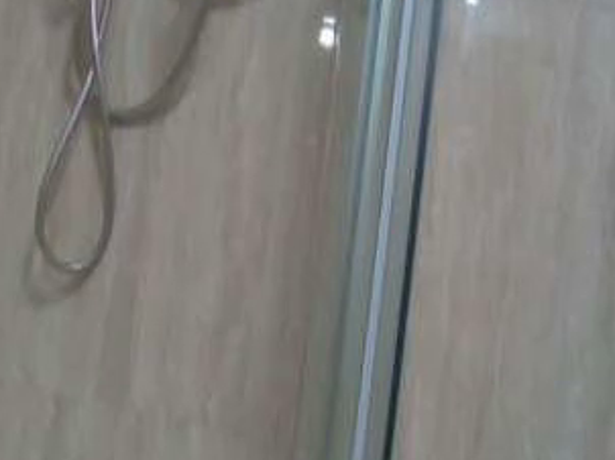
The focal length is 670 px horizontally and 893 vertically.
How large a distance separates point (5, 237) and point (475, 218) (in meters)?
0.723

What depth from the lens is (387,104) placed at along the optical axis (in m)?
0.639

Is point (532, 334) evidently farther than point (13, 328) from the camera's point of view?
Yes

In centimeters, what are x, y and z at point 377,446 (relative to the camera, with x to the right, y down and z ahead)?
(6.1, 14.9, 61.9)

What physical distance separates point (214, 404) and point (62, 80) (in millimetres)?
447

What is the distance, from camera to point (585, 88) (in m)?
1.100

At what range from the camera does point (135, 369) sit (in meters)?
0.966

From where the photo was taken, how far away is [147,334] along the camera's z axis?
0.973 metres

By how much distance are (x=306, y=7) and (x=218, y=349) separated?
420mm

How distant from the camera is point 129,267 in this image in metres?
0.982

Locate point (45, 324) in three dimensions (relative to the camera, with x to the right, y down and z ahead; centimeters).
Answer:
(-40.0, 10.7, 96.0)

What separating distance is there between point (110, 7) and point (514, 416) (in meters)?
0.775

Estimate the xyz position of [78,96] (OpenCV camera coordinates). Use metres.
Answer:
(-0.360, -0.157, 1.003)

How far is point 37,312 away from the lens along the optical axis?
0.961m

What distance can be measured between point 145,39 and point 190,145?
5.77 inches

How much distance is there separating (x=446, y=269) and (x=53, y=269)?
600mm

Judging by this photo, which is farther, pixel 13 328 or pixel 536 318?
pixel 536 318

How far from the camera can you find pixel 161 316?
97.9 cm

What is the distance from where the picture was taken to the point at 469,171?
1071mm

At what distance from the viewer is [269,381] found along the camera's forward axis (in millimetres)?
983
